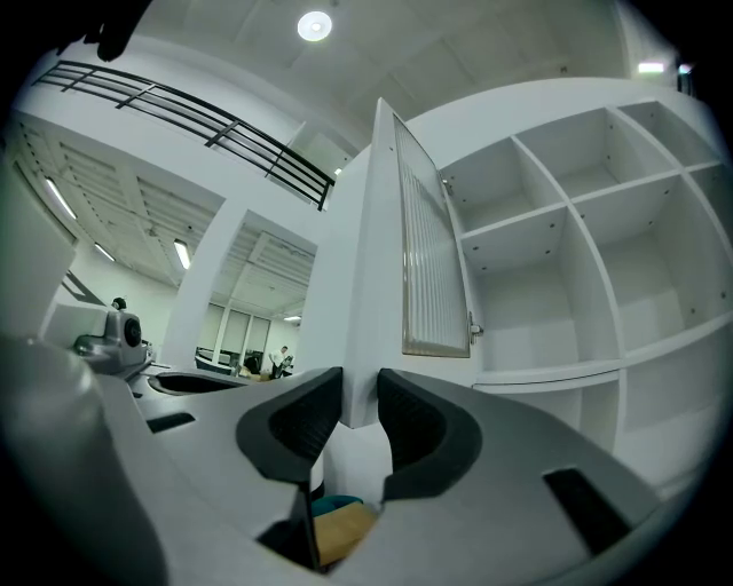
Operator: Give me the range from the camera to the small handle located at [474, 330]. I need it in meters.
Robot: 0.293 m
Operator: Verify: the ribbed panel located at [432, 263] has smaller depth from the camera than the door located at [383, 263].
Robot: no
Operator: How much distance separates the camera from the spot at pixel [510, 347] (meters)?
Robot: 0.396 m
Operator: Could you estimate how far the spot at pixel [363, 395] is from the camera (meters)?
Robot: 0.103 m
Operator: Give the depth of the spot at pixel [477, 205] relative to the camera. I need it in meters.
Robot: 0.590 m
